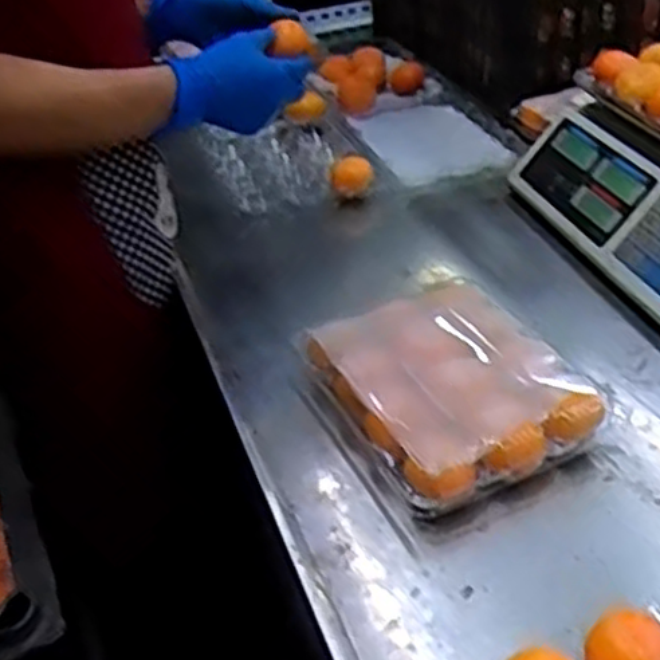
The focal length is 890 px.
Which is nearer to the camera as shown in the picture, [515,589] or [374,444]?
[515,589]

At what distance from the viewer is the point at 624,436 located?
0.618m

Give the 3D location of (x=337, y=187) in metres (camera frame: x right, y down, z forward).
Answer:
(0.009, -0.155, 0.978)

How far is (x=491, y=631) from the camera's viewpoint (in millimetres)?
510

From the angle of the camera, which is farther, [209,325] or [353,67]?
[353,67]

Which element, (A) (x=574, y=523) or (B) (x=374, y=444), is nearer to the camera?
(A) (x=574, y=523)

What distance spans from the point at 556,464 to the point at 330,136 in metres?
0.608

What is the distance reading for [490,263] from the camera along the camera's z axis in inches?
34.15

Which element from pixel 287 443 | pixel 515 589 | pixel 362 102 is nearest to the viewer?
pixel 515 589

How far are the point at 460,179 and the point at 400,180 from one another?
0.067 meters

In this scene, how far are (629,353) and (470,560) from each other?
244mm

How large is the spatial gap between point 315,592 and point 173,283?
409 mm

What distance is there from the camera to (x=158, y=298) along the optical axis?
87.1 centimetres

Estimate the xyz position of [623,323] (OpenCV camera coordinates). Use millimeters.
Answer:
(246, -5, 734)

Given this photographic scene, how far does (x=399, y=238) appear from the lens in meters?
0.941

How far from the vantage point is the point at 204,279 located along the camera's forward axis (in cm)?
88.8

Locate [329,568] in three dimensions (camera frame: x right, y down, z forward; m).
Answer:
(0.000, 0.153, 0.568)

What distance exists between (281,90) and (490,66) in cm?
36.1

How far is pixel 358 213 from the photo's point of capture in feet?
3.196

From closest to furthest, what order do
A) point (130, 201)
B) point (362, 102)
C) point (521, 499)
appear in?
point (521, 499) < point (130, 201) < point (362, 102)

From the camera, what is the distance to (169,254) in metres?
0.868

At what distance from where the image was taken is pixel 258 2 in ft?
2.869

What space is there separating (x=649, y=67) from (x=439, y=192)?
0.257 meters
